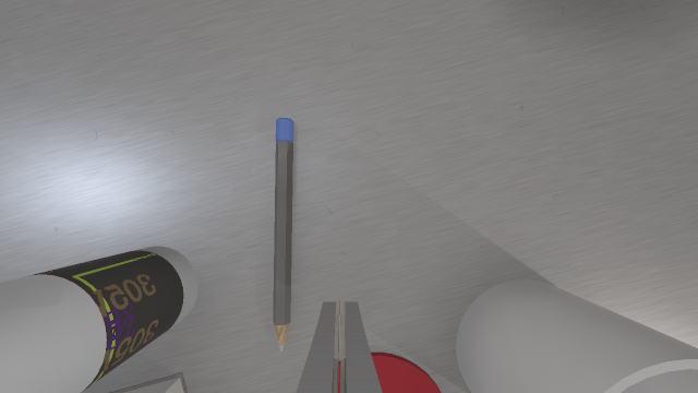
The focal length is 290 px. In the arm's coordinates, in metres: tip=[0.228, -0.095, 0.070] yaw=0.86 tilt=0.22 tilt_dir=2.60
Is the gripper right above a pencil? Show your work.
Pencil: pixel (283, 228)
Where the gripper would land: (342, 290)
Offset right in the image ≈ -0.034 m
Offset up in the image ≈ 0.037 m
Image right, in the arm's axes = (cos(yaw), sin(yaw)) = (cos(0.86), sin(0.86)) = (0.652, 0.758)
Image up, in the arm's axes = (-sin(yaw), cos(yaw)) = (-0.758, 0.652)
Move = offset right × image right + offset up × image up = -0.034 × (0.652, 0.758) + 0.037 × (-0.758, 0.652) = (-0.050, -0.002) m
New position = tip + move = (0.228, -0.095) + (-0.050, -0.002) = (0.178, -0.097) m
Length of the move = √((-0.050)² + (-0.002)²) = 0.050 m
Lined up (within 0.02 m)? 0.050 ≥ 0.02, so no
